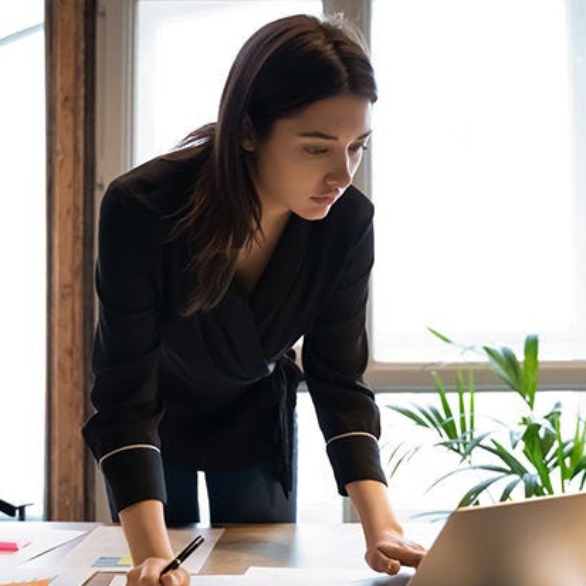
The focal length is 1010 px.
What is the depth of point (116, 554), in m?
1.457
